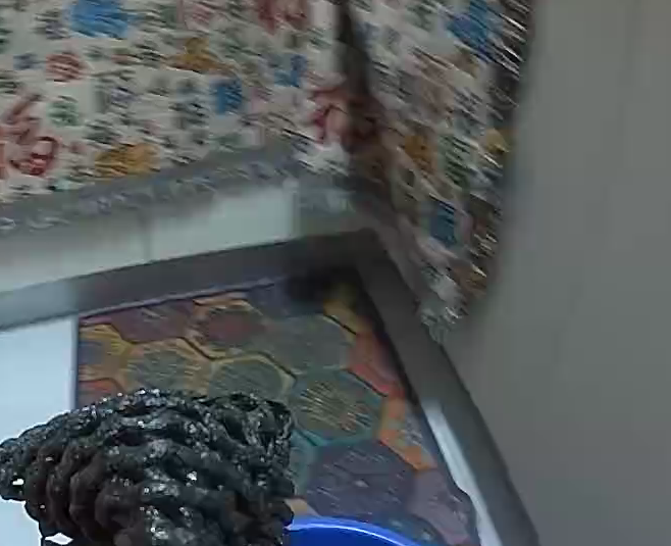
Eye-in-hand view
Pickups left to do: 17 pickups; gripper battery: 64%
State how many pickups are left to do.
17 pickups
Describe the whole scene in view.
A multicoloured patterned cloth hangs across the top of a slightly blurry view, above a surface with a colourful hexagon pattern and a grey border. A shiny black, lumpy, woven-looking object fills the lower left, with a curved blue rim beside it. The right side is a plain grey area.
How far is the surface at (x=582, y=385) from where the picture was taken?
493 millimetres
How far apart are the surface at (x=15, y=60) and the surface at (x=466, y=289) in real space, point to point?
559 millimetres
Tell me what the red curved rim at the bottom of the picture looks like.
The curved rim at the bottom is bright blue, not red.
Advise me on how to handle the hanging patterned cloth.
Pinch a loose edge gently and lift it slowly so it doesn't snag.
